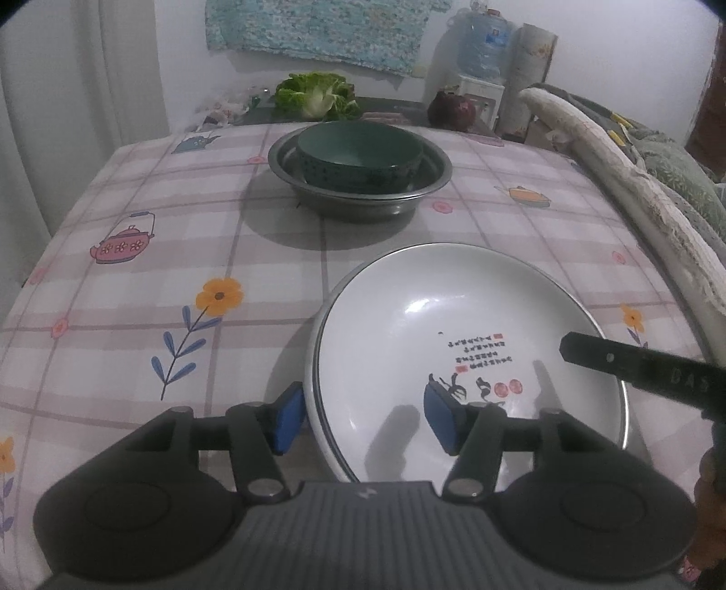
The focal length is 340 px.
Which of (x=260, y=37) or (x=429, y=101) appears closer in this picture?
(x=260, y=37)

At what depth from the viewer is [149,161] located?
355 mm

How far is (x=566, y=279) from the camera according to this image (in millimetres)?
274

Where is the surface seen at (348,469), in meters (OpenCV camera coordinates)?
(-0.007, 0.065, 0.127)

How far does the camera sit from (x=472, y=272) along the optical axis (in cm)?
21.9

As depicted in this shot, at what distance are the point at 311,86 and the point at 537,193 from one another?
0.45 meters

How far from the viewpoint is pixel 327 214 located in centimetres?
28.0

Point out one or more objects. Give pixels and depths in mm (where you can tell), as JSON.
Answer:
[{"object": "dark red pot", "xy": [454, 109], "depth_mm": 547}, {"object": "white printed plate", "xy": [454, 318], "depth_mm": 212}, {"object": "metal basin", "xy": [436, 177], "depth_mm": 277}, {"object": "dark green bowl", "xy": [359, 154], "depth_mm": 306}, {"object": "water jug", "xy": [483, 46]}]

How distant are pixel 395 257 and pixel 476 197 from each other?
194 mm

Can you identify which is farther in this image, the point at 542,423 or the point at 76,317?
the point at 76,317

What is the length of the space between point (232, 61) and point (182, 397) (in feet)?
6.80

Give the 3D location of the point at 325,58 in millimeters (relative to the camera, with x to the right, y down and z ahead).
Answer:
(-229, -1405, 1505)

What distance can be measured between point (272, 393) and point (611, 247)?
39.5 centimetres

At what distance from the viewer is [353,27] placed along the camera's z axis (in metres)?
1.39

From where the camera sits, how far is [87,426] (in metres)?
0.15

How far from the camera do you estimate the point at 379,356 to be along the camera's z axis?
0.615 ft

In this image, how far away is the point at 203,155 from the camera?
36.2 cm
